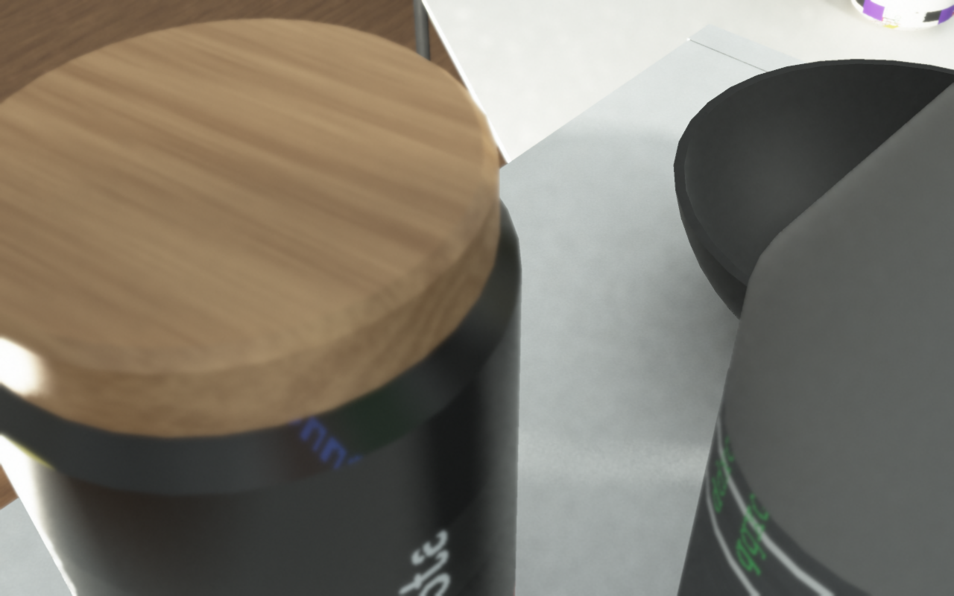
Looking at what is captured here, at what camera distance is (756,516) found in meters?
0.145

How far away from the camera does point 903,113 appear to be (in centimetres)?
34.5

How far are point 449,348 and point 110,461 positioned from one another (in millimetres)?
44

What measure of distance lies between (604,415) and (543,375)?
23 millimetres

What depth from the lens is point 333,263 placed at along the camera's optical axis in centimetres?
12.5

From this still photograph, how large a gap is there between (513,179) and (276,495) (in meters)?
0.261

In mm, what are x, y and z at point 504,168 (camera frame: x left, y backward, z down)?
(-10, -382, -47)

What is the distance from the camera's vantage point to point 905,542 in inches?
4.86

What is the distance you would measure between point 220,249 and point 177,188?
1.4 cm

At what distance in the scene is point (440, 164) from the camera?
138mm

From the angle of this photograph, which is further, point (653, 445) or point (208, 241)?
point (653, 445)

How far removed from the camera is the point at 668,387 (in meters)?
0.307

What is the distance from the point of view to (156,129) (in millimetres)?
145

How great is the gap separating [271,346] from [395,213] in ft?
0.082

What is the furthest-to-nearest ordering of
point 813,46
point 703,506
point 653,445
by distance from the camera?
1. point 813,46
2. point 653,445
3. point 703,506

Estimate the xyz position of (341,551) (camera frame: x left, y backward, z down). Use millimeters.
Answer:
(18, -140, 34)

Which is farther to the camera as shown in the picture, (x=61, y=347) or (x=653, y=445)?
(x=653, y=445)

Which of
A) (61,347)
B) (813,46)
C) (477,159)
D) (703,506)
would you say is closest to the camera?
(61,347)

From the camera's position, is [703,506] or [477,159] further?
[703,506]

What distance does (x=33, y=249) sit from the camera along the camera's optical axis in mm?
127

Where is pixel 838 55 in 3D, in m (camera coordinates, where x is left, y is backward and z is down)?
(-0.233, -0.681, -0.156)

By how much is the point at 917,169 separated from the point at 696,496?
0.573ft

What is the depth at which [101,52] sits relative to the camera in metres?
0.159
